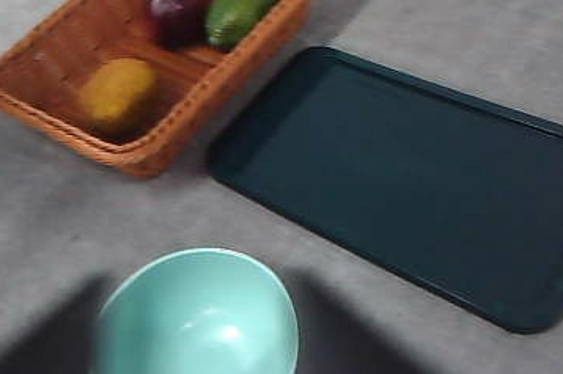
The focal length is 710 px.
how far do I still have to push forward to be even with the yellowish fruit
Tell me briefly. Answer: 41.2 centimeters from the fingertips.
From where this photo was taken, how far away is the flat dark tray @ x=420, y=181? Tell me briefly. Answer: Roughly 49.9 centimeters.
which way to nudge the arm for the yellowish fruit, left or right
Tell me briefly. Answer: Left, as far as I can tell.
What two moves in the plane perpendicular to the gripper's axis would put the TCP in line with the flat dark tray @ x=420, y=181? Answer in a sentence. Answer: The gripper should go 15.7 centimeters to the right and 14.6 centimeters down.
